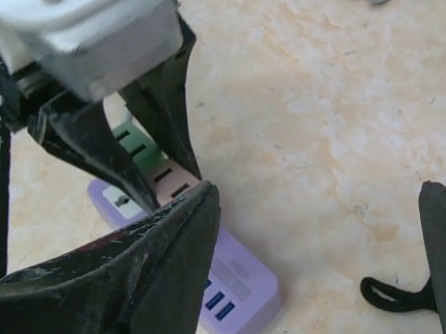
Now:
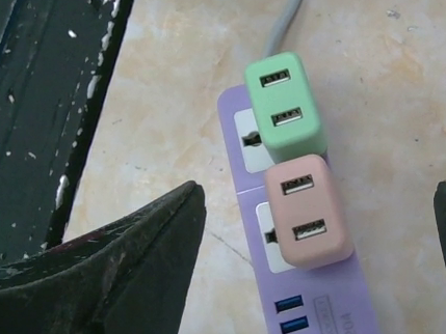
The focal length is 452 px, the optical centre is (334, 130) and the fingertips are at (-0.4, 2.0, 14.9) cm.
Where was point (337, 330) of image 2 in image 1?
[232, 274]
